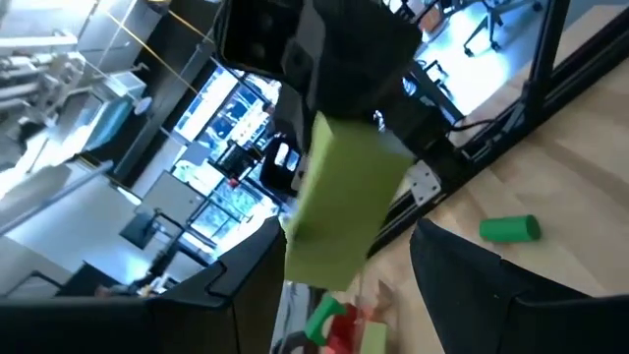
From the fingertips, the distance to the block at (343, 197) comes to 14 millimeters.
